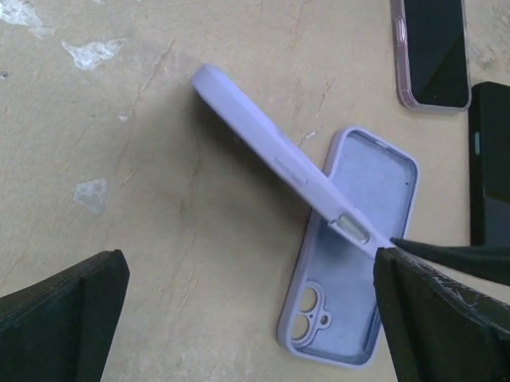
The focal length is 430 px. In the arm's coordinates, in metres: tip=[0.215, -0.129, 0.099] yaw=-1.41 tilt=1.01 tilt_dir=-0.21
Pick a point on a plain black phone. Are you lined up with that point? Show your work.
Plain black phone: at (499, 112)
Going straight down, the gripper lands at: (172, 244)
Gap right in the image ≈ 0.280 m
Gap up in the image ≈ 0.107 m
Image right, in the arm's axes = (cos(yaw), sin(yaw)) = (cos(-1.41), sin(-1.41)) = (0.160, -0.987)
Image up, in the arm's axes = (-sin(yaw), cos(yaw)) = (0.987, 0.160)
Move = gap right · image right + gap up · image up = 0.280 · (0.160, -0.987) + 0.107 · (0.987, 0.160) = (0.150, -0.259) m
New position = tip + move = (0.215, -0.129) + (0.150, -0.259) = (0.365, -0.388) m
Distance to move = √(0.150² + (-0.259)²) = 0.299 m
Lined up (within 0.02 m)? 0.299 ≥ 0.02, so no
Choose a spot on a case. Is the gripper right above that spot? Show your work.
Case: at (373, 172)
Going straight down, the gripper lands at: (172, 244)
Gap right in the image ≈ 0.140 m
Gap up in the image ≈ 0.047 m
Image right, in the arm's axes = (cos(yaw), sin(yaw)) = (cos(-1.41), sin(-1.41)) = (0.160, -0.987)
Image up, in the arm's axes = (-sin(yaw), cos(yaw)) = (0.987, 0.160)
Move = gap right · image right + gap up · image up = 0.140 · (0.160, -0.987) + 0.047 · (0.987, 0.160) = (0.069, -0.131) m
New position = tip + move = (0.215, -0.129) + (0.069, -0.131) = (0.284, -0.260) m
Distance to move = √(0.069² + (-0.131)²) = 0.148 m
Lined up (within 0.02 m)? 0.148 ≥ 0.02, so no
